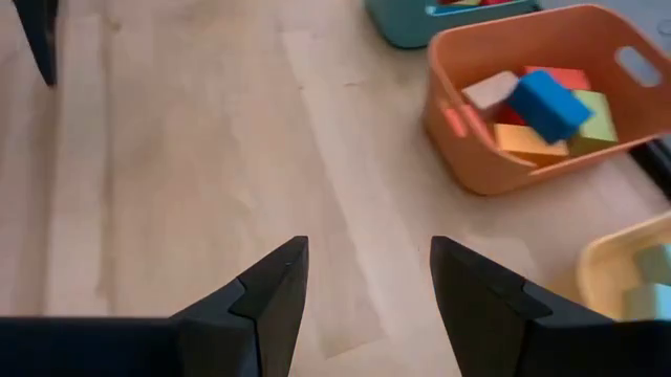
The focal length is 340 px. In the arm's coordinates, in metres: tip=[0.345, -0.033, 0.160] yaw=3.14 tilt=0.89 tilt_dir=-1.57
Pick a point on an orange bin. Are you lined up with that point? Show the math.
Orange bin: pixel (545, 100)
Where the gripper would land, going straight down: (353, 327)
Error right in the image ≈ 0.166 m
Error up in the image ≈ 0.171 m
Image right, in the arm's axes = (cos(yaw), sin(yaw)) = (cos(3.14), sin(3.14)) = (-1.000, 0.002)
Image up, in the arm's axes = (-sin(yaw), cos(yaw)) = (-0.002, -1.000)
Move = error right × image right + error up × image up = 0.166 × (-1.000, 0.002) + 0.171 × (-0.002, -1.000) = (-0.166, -0.171) m
Target = tip + move = (0.345, -0.033) + (-0.166, -0.171) = (0.179, -0.204) m
Distance to move = √((-0.166)² + (-0.171)²) = 0.238 m
Lined up (within 0.02 m)? 0.238 ≥ 0.02, so no
